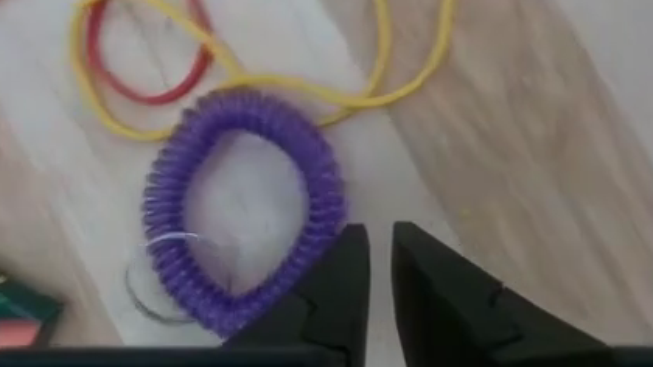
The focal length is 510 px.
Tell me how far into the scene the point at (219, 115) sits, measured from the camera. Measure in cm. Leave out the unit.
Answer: 12.0
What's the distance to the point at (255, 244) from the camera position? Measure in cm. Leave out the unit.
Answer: 12.6
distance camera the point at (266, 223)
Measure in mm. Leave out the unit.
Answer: 125
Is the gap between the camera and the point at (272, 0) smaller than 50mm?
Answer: no
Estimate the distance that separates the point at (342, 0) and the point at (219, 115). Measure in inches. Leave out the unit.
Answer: 1.6
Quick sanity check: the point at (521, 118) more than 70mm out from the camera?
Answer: yes
